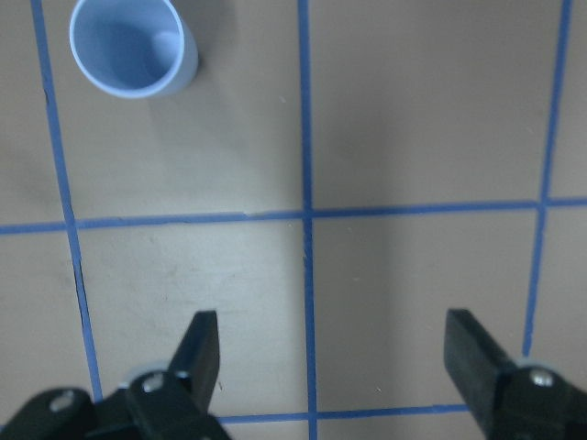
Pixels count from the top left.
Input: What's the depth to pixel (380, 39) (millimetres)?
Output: 396 mm.
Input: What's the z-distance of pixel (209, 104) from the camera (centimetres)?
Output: 40.6 cm.
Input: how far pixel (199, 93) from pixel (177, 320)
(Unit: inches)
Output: 9.3 in.
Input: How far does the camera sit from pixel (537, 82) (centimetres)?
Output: 40.9 cm.
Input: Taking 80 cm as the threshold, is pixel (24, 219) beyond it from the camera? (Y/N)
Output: N.
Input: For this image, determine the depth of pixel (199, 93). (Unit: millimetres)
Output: 403 mm.
